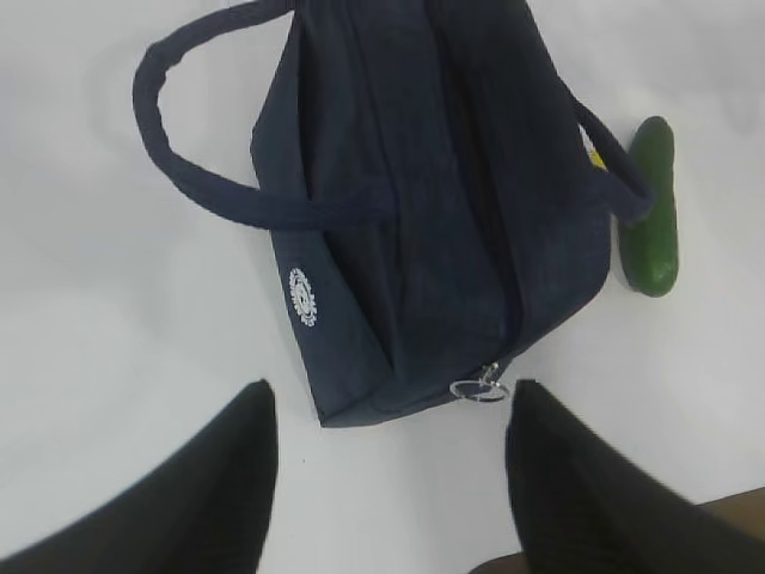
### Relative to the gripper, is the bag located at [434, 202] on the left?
no

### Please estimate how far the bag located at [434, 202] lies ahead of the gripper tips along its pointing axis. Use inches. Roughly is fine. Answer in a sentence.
That'd be 5 in.

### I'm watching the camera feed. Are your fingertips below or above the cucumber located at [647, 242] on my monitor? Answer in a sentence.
The fingertips appear below the cucumber located at [647, 242] in the image.

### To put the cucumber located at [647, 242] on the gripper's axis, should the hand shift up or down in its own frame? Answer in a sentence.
Go down.

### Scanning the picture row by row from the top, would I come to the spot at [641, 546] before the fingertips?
No.

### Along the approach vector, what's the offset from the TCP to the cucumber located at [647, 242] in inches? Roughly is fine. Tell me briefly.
About 13 in along the axis.

